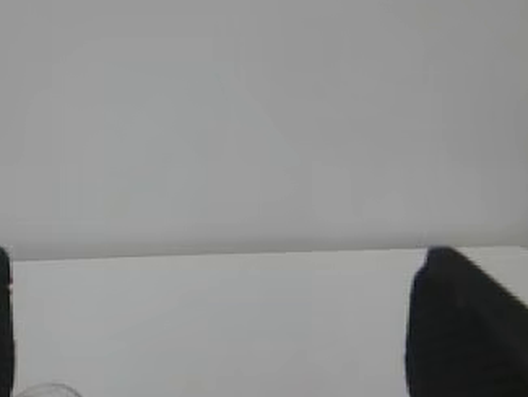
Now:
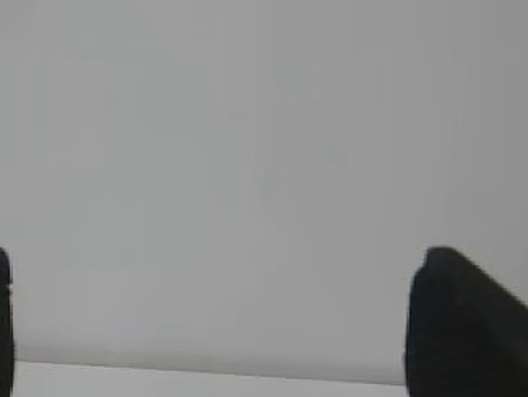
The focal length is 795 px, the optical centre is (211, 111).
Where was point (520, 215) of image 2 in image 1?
[516, 68]
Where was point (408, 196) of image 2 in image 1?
[406, 59]
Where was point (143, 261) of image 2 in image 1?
[156, 144]
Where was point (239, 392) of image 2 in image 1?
[258, 258]
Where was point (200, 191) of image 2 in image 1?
[204, 72]
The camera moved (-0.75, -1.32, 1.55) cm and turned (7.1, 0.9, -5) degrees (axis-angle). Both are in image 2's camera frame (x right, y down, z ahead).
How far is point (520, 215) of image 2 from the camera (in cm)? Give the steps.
Same point in image 1: (516, 68)
Lens distortion: small
Corrected for the turn = (516, 68) rotated by (-7.1, -0.9, 5) degrees = (501, 193)
Disparity in y = 193 - 215 = -22 px
Pixels from centre = 193 - 111 = 82 px
Depth = (focal length * move down - pixels from centre * move ahead) / disparity = (795 * (-1.32) - 82 * 1.55) / (-22) = (-1049.4 - 127.1) / (-22) = -1176.5 / (-22) = 53.5 cm
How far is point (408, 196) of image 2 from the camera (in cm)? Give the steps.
Same point in image 1: (406, 59)
Lens distortion: small
Corrected for the turn = (406, 59) rotated by (-7.1, -0.9, 5) degrees = (392, 174)
Disparity in y = 174 - 196 = -22 px
Pixels from centre = 174 - 111 = 63 px
Depth = (focal length * move down - pixels from centre * move ahead) / disparity = (795 * (-1.32) - 63 * 1.55) / (-22) = (-1049.4 - 97.65) / (-22) = -1147.05 / (-22) = 52.1 cm
